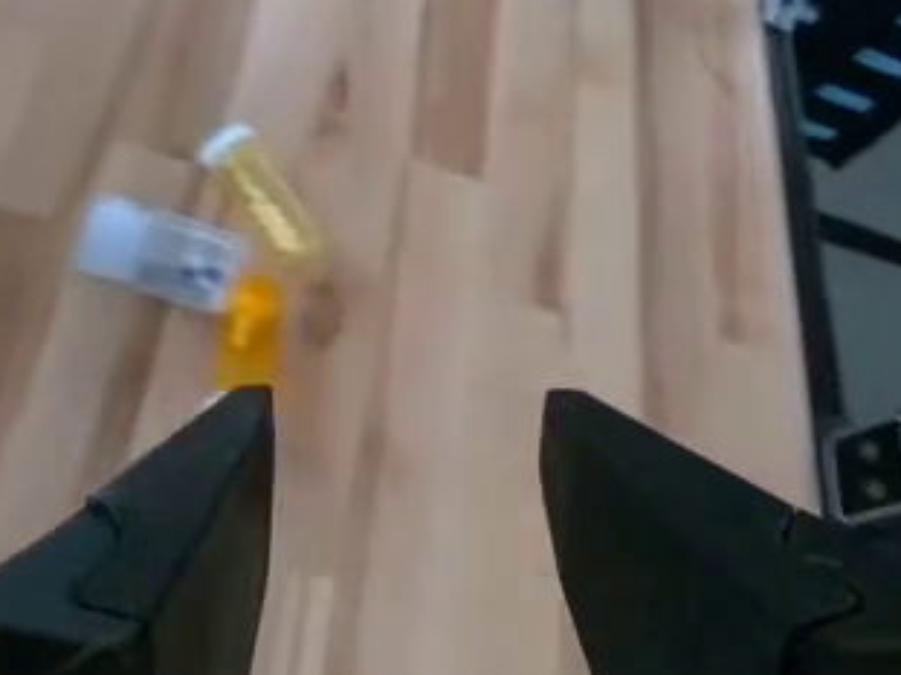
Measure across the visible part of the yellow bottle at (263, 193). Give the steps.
Real size ≈ 6.8 cm
Edges: (218, 135), (312, 256)
Size in pixels = √((312 − 218)² + (256 − 135)²) = 153 px
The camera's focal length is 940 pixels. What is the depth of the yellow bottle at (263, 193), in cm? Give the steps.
Distance = focal length × real size / size in pixels = 940 × 6.8 / 153 = 41.8 cm
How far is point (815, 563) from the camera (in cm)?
6.5
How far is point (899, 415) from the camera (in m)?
0.414
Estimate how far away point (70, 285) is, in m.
0.385
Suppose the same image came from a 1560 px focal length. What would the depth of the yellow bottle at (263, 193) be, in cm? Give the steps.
Distance = focal length × real size / size in pixels = 1560 × 6.8 / 153 = 69.3 cm
